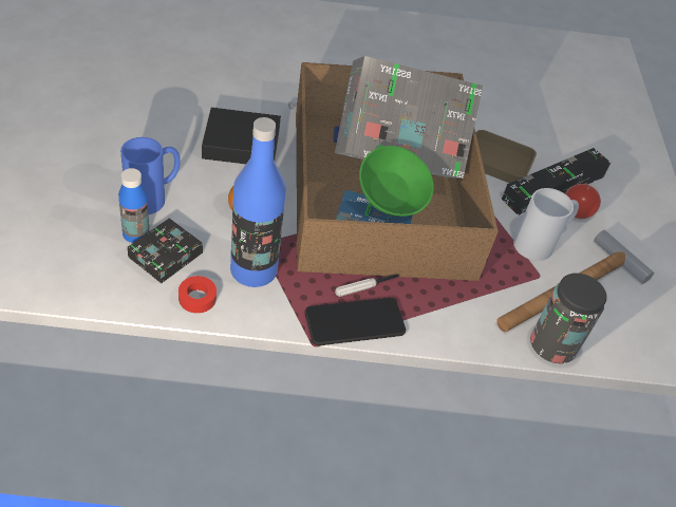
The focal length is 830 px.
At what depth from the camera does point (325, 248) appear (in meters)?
1.297

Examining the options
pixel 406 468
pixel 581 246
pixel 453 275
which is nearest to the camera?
pixel 453 275

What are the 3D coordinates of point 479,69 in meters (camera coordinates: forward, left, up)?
(1.770, -0.299, 0.392)

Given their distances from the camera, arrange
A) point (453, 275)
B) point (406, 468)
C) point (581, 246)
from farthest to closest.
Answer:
point (406, 468) > point (581, 246) > point (453, 275)

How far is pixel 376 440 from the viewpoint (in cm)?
196.4

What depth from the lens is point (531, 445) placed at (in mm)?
2012

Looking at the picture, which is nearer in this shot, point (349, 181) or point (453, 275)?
point (453, 275)

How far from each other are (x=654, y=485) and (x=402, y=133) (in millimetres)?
1152

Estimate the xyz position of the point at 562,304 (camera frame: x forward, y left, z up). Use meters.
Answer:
(1.198, -0.321, -0.073)

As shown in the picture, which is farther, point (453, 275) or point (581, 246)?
point (581, 246)

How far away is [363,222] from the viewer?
126.0cm

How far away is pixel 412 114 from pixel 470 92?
0.111 metres

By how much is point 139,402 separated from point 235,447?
255 mm

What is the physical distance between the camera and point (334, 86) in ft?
5.078

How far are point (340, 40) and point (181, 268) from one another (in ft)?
2.366

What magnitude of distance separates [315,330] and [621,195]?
675 mm

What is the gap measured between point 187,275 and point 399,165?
0.391 m

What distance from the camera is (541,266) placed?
4.630 ft

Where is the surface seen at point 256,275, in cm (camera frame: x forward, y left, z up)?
(128.2, 12.8, -3.4)

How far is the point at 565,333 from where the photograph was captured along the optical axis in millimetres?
1219

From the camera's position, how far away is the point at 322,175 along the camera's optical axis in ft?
4.882

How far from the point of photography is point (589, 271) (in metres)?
1.382
